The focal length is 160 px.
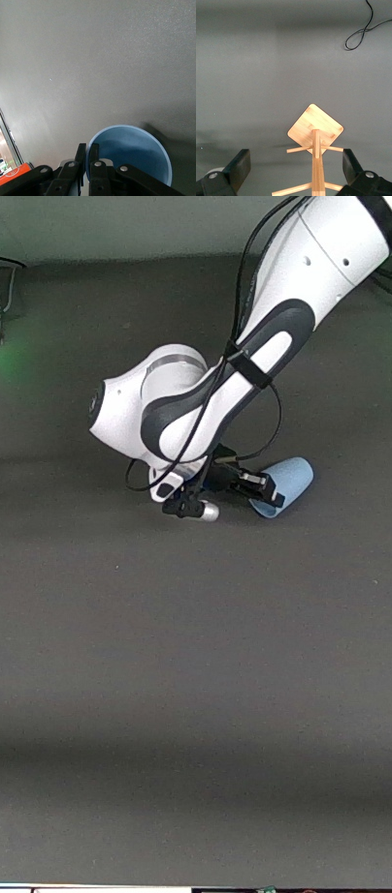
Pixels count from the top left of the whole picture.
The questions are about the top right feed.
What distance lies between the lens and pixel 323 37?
1.859 feet

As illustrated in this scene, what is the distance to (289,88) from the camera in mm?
604

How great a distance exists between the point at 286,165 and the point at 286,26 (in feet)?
1.778

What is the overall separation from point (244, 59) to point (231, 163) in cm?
54.0

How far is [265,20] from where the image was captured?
580 millimetres

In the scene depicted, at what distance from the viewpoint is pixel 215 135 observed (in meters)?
0.663

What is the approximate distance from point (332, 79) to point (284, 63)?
0.620 ft

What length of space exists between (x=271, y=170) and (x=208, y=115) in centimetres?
34.0

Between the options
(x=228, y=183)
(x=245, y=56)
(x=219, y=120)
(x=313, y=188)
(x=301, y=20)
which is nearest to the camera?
(x=228, y=183)

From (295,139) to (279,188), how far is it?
9.09 inches

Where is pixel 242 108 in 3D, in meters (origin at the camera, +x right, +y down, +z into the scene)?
(-0.201, 0.041, 0.634)

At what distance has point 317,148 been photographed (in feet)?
1.238

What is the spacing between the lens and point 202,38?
61.5 centimetres

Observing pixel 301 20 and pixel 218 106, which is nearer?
pixel 301 20

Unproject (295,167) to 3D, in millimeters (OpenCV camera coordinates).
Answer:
(5, 283, 644)

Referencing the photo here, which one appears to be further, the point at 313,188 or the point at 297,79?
the point at 297,79

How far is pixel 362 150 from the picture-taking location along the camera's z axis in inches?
23.83

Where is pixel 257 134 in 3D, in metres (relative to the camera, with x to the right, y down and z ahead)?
(-0.146, 0.148, 0.642)

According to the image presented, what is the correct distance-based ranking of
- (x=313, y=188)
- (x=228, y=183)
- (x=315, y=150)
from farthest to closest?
(x=315, y=150) → (x=313, y=188) → (x=228, y=183)

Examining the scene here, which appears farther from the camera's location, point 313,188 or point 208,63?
point 208,63

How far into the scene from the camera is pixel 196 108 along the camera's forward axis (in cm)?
65.6

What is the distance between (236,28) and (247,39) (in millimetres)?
59

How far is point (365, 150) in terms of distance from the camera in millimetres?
604
